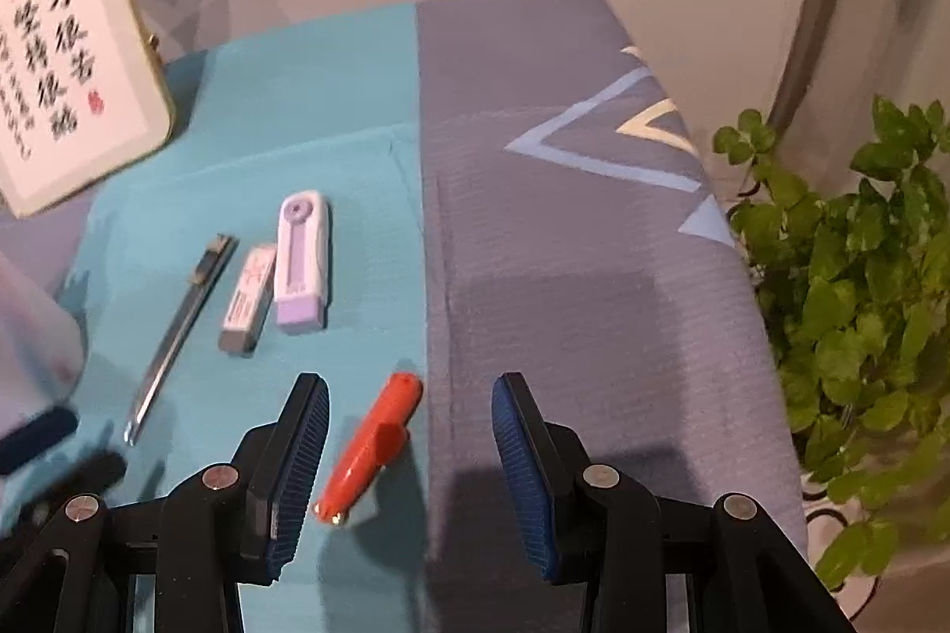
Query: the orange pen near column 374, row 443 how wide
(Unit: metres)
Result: About 0.018 metres.
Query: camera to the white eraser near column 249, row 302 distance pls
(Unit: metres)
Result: About 0.219 metres.
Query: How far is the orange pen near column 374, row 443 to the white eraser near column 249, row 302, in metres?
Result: About 0.092 metres.
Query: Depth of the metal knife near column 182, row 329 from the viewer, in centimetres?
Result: About 22.8 centimetres.
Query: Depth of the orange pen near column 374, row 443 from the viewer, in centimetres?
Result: About 17.2 centimetres.
